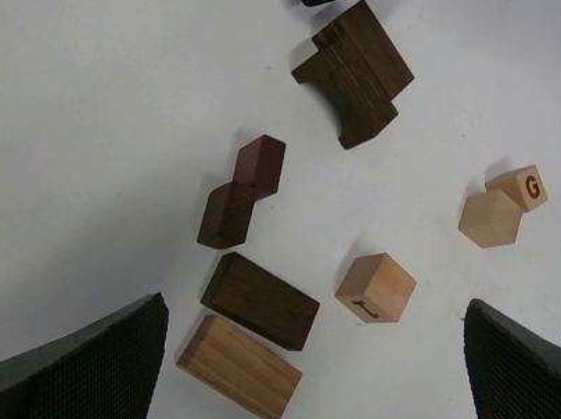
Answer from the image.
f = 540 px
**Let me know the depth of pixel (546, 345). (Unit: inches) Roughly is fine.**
Pixel (546, 345) sits about 4 inches away.

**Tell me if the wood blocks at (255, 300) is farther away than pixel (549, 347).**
Yes.

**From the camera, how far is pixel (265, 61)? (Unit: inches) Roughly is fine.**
Around 13 inches.

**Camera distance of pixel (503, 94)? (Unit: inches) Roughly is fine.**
Around 17 inches.

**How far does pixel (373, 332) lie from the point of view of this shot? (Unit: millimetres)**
The camera is 331 millimetres from pixel (373, 332).

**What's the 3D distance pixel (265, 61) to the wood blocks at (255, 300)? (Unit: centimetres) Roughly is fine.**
They're about 14 centimetres apart.

